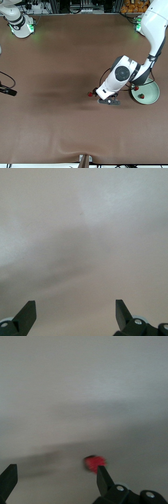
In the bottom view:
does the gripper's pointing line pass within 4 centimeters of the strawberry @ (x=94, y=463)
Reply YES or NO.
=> NO.
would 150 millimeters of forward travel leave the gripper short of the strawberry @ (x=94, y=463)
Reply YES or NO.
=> NO.
